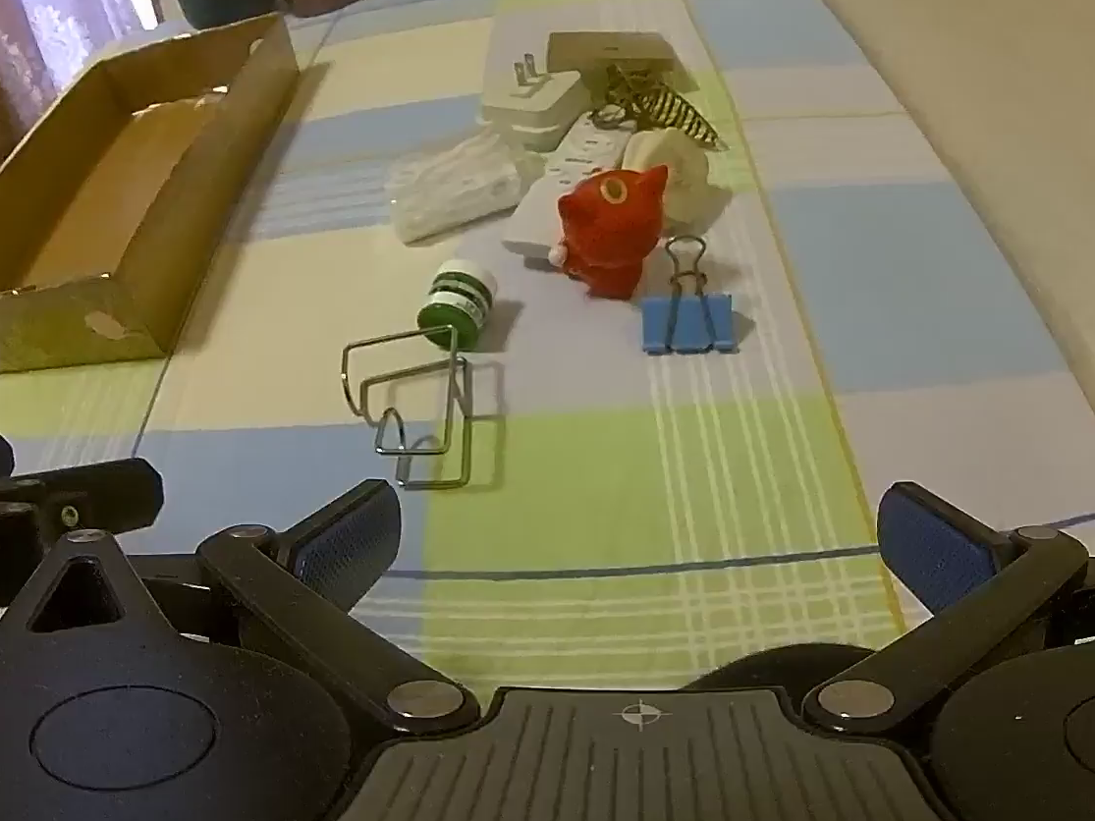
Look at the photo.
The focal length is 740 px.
Would a 3 centimeters slot accommodate the red toy widthwise? Answer: No
How far is the shallow cardboard box at pixel 82,254 from where the picture was taken? (Unit: cm) Round it. Answer: ~43 centimeters
Work out which of the white remote and the red toy is closer to the camera. Answer: The red toy
